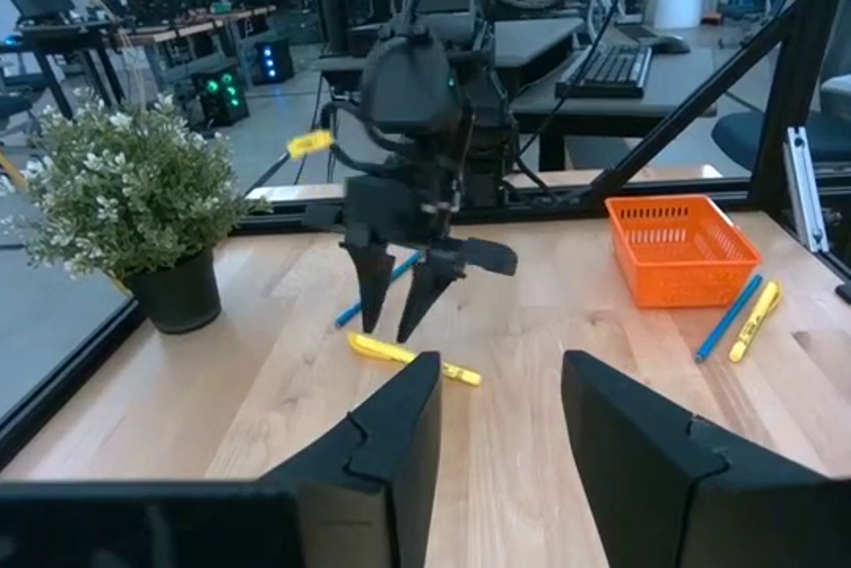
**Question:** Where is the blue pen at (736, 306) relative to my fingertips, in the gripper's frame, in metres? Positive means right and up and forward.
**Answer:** (+0.249, -0.123, +0.347)

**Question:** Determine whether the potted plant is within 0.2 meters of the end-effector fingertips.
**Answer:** no

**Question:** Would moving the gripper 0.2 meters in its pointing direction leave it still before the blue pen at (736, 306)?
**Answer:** yes

